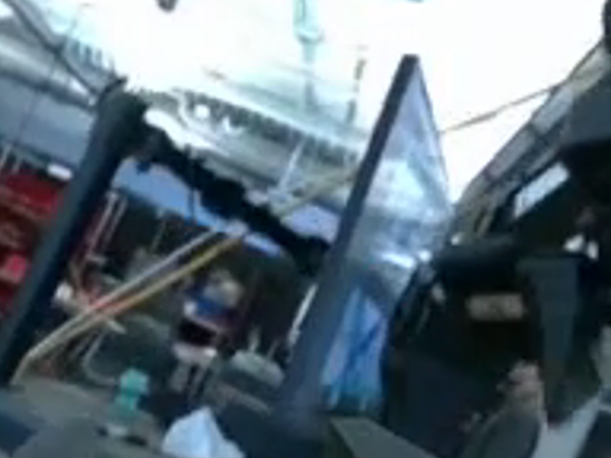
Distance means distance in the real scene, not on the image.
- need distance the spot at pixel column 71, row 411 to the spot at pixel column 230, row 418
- 0.22 m
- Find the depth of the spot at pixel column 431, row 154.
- 1.34 m
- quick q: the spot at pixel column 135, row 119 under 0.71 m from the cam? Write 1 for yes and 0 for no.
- 0
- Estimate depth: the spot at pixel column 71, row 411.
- 1.22 m
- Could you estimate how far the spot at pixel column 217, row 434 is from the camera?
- 1.32 m
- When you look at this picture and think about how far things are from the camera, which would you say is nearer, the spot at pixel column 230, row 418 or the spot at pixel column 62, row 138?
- the spot at pixel column 230, row 418
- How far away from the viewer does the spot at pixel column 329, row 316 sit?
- 1.17 m
